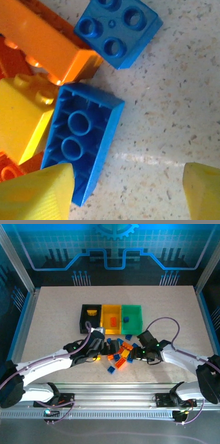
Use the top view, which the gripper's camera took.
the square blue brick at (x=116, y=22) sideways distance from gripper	Left by 0.005 meters.
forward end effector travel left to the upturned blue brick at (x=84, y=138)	0.022 meters.
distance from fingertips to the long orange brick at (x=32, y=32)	0.080 meters.
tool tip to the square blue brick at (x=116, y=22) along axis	0.032 meters.
